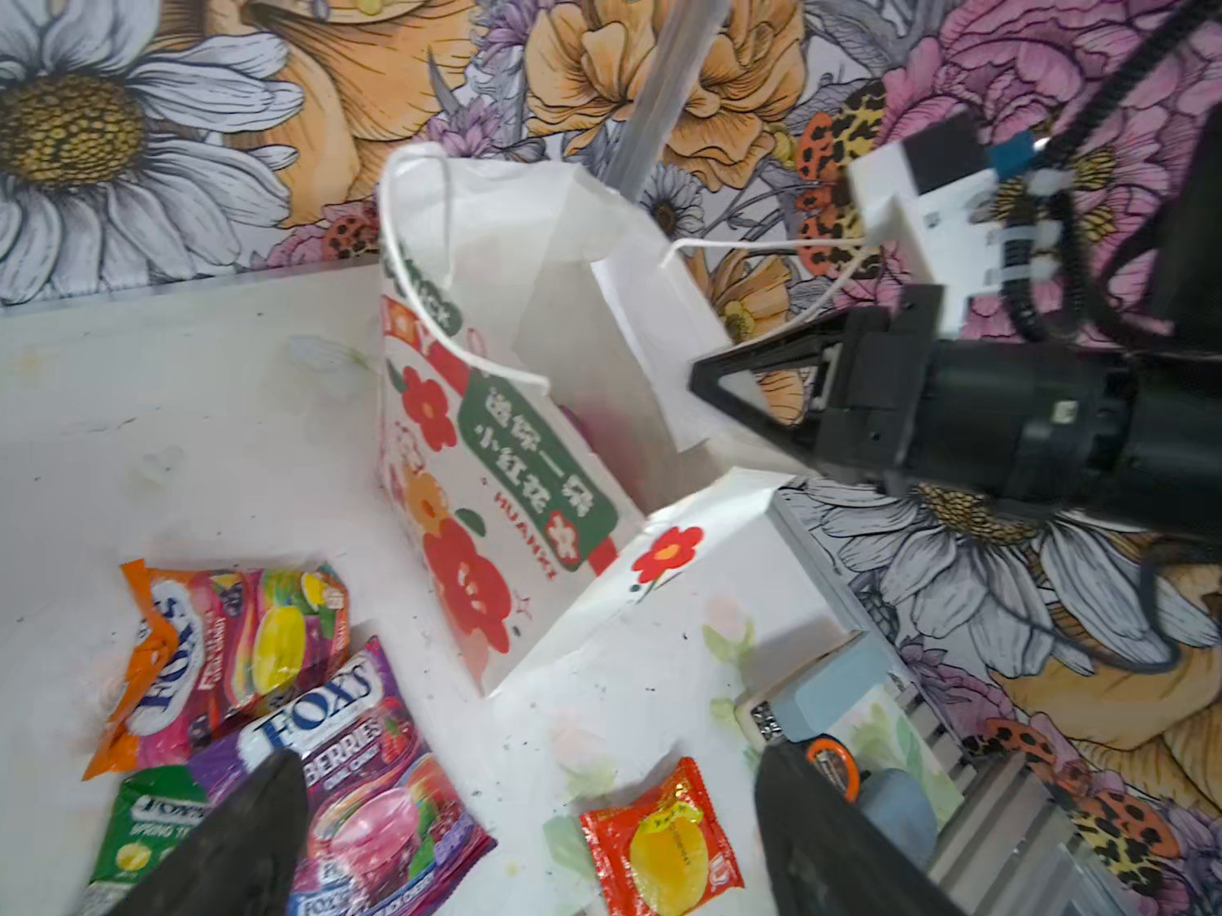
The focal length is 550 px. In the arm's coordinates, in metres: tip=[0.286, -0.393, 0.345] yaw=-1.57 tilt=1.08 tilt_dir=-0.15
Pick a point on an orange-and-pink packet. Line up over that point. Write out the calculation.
Orange-and-pink packet: pixel (230, 651)
Spot straight below the gripper: (391, 844)
Gap right in the image ≈ -0.112 m
Gap up in the image ≈ 0.095 m
Image right, in the arm's axes = (cos(yaw), sin(yaw)) = (cos(-1.57), sin(-1.57)) = (0.001, -1.000)
Image up, in the arm's axes = (-sin(yaw), cos(yaw)) = (1.000, 0.001)
Move = gap right * image right + gap up * image up = -0.112 * (0.001, -1.000) + 0.095 * (1.000, 0.001) = (0.095, 0.112) m
Goal = tip + move = (0.286, -0.393) + (0.095, 0.112) = (0.381, -0.281) m
Distance to move = sqrt(0.095^2 + 0.112^2) = 0.147 m
Lined up already (within 0.02 m)? 0.147 >= 0.02, so no
